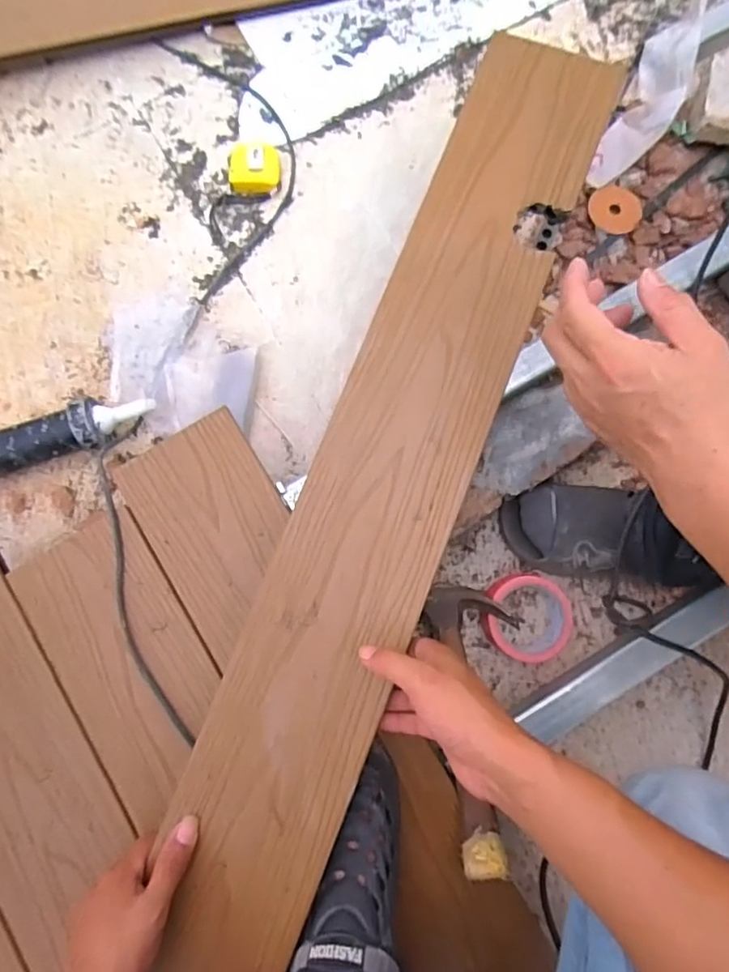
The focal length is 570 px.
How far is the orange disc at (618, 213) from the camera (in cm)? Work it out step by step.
Endpoints: (587, 209), (642, 209)
Real span ≈ 7.3 cm
Span in pixels = 642 − 587 = 55 px
Depth = focal length × real span ÷ span in pixels = 570 × 7.3 ÷ 55 = 75.7 cm
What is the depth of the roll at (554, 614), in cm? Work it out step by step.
Endpoints: (482, 618), (573, 618)
Real span ≈ 10.9 cm
Span in pixels = 573 − 482 = 91 px
Depth = focal length × real span ÷ span in pixels = 570 × 10.9 ÷ 91 = 68.3 cm
